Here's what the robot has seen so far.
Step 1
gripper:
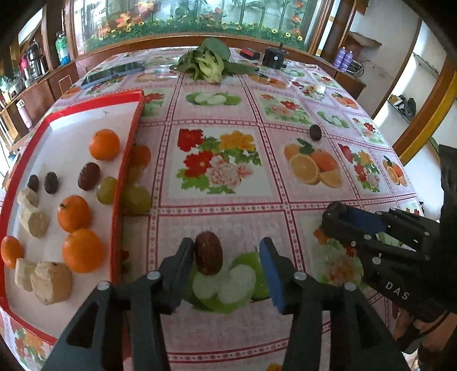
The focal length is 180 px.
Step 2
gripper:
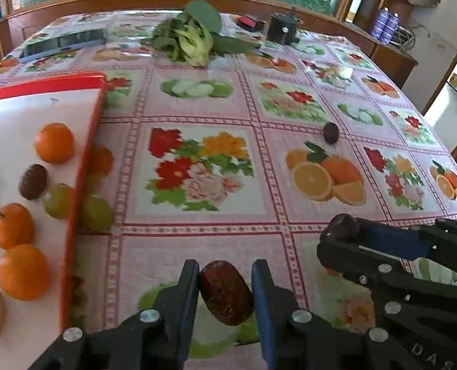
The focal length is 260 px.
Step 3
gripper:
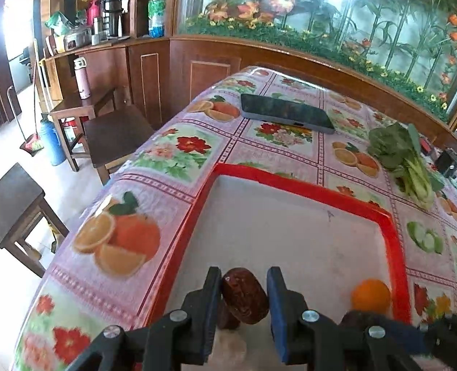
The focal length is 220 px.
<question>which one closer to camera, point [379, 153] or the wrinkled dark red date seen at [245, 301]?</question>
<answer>the wrinkled dark red date seen at [245, 301]</answer>
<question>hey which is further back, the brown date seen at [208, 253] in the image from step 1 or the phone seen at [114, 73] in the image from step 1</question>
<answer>the phone</answer>
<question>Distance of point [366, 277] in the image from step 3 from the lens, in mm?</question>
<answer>171 mm</answer>
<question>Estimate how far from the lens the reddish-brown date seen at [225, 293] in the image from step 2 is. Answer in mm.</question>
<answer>104 mm</answer>
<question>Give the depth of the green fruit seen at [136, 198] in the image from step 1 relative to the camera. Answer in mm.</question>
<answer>127 mm</answer>
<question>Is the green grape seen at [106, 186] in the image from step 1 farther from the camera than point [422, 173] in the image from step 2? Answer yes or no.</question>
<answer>no</answer>
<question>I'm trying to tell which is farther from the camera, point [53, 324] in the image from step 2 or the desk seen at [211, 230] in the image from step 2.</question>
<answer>the desk seen at [211, 230] in the image from step 2</answer>
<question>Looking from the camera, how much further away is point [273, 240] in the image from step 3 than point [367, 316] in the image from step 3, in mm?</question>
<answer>87 mm</answer>
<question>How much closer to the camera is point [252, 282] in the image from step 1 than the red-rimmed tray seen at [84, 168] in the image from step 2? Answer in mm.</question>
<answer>38 mm</answer>
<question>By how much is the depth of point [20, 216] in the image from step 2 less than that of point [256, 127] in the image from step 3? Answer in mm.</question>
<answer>195 mm</answer>
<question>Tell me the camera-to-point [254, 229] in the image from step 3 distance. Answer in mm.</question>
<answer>198 mm</answer>
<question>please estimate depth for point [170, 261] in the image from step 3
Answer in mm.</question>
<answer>142 mm</answer>
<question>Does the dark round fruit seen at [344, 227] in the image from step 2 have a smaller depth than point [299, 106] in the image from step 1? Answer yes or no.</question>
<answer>yes</answer>
